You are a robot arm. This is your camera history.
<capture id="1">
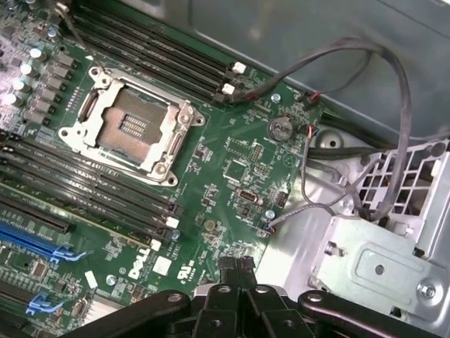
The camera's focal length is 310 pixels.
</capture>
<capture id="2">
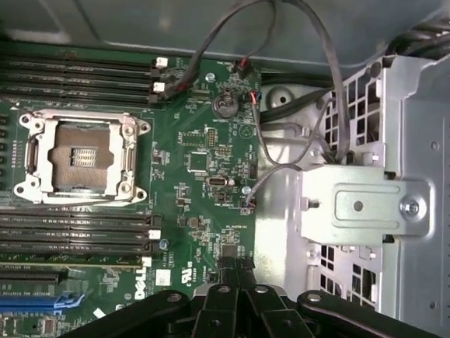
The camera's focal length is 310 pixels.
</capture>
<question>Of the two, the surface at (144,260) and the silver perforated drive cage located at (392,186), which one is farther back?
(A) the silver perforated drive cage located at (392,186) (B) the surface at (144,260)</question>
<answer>B</answer>
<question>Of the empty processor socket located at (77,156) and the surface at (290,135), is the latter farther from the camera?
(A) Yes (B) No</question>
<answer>A</answer>
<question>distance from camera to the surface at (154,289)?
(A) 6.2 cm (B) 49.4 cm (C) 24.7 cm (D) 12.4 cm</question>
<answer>C</answer>
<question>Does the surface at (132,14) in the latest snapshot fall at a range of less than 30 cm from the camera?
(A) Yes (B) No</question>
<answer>A</answer>
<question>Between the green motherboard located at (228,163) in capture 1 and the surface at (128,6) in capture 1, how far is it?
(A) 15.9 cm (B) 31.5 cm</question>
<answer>A</answer>
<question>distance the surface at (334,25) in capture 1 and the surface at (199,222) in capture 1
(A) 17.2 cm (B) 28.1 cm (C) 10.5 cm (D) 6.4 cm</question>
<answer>A</answer>
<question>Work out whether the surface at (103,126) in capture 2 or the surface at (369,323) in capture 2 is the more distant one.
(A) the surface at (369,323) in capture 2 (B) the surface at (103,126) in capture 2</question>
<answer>B</answer>
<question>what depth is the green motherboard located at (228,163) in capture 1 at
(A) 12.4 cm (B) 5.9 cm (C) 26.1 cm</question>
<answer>C</answer>
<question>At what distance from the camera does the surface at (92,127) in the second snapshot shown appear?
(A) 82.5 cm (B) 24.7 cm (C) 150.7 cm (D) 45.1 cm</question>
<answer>B</answer>
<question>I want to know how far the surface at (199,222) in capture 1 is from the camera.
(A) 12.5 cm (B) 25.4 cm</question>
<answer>B</answer>
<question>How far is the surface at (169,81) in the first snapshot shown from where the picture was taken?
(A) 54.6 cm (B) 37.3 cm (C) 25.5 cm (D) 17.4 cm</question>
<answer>C</answer>
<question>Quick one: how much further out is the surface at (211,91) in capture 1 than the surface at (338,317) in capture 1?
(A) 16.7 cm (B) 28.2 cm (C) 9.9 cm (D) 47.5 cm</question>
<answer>A</answer>
